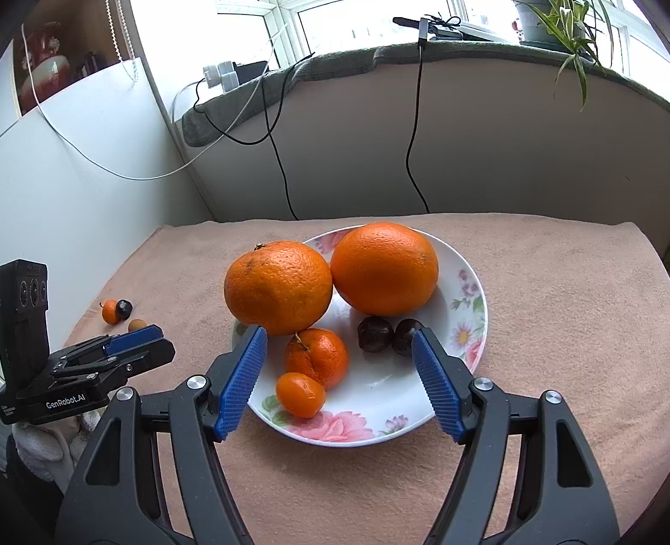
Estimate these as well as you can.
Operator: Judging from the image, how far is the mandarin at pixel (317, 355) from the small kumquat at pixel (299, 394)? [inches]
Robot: They're about 1.1 in apart.
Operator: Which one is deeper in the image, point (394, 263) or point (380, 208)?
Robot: Point (380, 208) is further away.
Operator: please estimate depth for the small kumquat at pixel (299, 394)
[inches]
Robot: I'd estimate 5.0 in.
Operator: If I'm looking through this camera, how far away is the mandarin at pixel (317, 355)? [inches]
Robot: It's 5.8 in away.
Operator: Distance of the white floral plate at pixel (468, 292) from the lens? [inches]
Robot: Close to 6.2 in.
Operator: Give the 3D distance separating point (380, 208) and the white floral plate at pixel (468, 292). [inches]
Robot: That's roughly 11.6 in.
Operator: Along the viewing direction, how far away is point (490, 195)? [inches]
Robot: About 13.6 in from the camera.
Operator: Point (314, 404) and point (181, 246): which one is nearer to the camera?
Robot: Should be point (314, 404).
